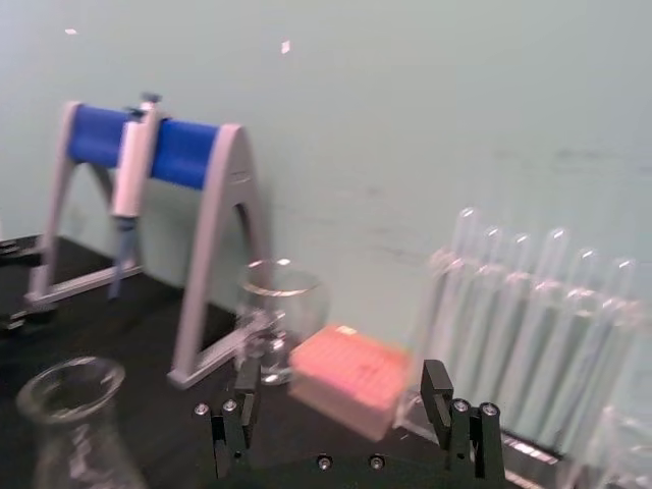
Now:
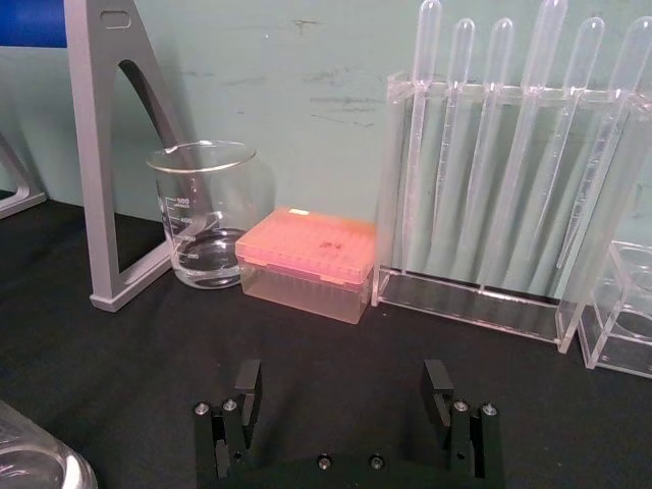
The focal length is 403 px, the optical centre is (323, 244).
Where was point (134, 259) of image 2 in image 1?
[208, 344]
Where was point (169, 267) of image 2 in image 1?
[233, 355]
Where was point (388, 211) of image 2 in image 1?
[419, 348]
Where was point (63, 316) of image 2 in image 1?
[147, 383]
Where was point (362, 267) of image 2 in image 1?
[391, 393]
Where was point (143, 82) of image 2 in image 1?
[246, 215]
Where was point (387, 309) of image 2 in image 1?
[406, 433]
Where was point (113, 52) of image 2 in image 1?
[233, 198]
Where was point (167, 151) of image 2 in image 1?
[252, 264]
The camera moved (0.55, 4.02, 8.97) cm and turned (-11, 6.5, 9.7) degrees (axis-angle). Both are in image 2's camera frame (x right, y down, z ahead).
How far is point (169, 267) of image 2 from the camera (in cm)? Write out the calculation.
Same point in image 1: (233, 355)
Lens distortion: small
Corrected for the turn = (233, 355) rotated by (11, -6.5, -9.7) degrees = (202, 294)
Shift in x = 202 − 169 = 33 px
Pixels from centre = 202 − 323 = -121 px
Depth = (focal length × move right − pixels from centre × move ahead) ÷ shift = (403 × 0.55 − (-121) × 8.97) ÷ 33 = (221.65 − (-1085.37)) ÷ 33 = 1307.02 ÷ 33 = 39.6 cm
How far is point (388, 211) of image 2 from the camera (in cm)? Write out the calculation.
Same point in image 1: (419, 348)
Lens distortion: small
Corrected for the turn = (419, 348) rotated by (11, -6.5, -9.7) degrees = (379, 254)
Shift in y = 254 − 211 = 43 px
Pixels from centre = 254 − 244 = 10 px
Depth = (focal length × move down − pixels from centre × move ahead) ÷ shift = (403 × 4.02 − 10 × 8.97) ÷ 43 = (1620.06 − 89.7) ÷ 43 = 1530.36 ÷ 43 = 35.6 cm
